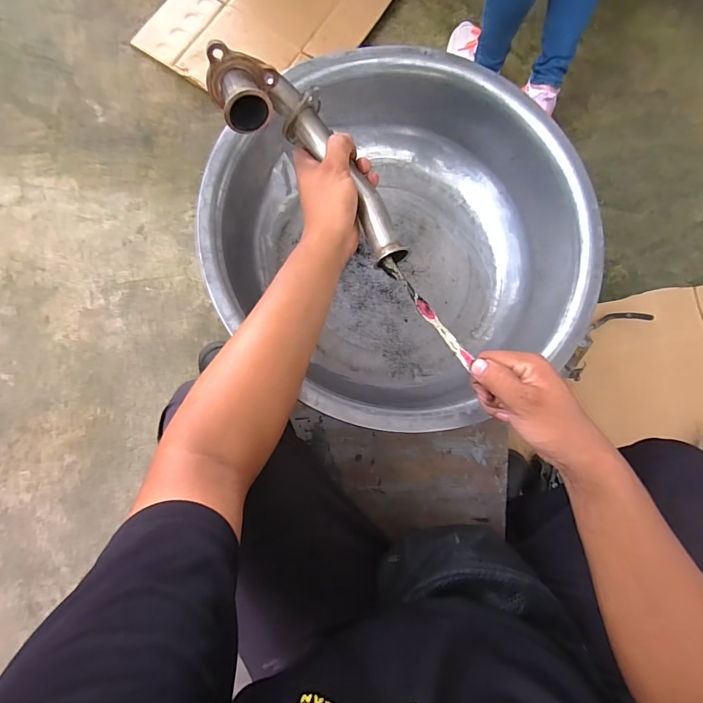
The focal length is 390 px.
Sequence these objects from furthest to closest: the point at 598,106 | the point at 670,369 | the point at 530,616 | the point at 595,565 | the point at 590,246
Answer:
the point at 598,106, the point at 670,369, the point at 590,246, the point at 530,616, the point at 595,565

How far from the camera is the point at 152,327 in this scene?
0.923 m

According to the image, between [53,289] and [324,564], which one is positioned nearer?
[324,564]

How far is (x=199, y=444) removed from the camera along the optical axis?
0.305 metres

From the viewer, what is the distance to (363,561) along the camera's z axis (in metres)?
0.431

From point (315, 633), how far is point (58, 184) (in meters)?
1.114

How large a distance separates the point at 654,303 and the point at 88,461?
1.513 meters

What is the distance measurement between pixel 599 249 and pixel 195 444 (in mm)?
532

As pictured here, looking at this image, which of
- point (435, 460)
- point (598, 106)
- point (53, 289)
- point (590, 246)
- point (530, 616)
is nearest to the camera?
point (530, 616)

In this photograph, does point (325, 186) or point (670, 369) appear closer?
point (325, 186)

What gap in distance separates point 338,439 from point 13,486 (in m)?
0.780

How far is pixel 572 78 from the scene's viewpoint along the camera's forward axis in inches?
44.39

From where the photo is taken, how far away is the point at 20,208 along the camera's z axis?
0.919m

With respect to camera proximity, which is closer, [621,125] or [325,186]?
[325,186]

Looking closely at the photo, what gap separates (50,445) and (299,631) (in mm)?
790

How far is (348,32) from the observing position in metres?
1.076

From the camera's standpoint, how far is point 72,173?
3.142 ft

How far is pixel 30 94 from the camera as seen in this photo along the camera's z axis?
96.2cm

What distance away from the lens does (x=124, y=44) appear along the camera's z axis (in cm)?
100.2

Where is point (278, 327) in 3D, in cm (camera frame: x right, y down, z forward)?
(-6.6, -2.2, 34.9)

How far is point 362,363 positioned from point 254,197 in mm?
291

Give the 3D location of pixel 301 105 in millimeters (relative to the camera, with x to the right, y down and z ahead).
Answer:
(-51, -250, 395)

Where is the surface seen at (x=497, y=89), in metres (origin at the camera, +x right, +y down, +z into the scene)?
(0.199, -0.358, 0.531)
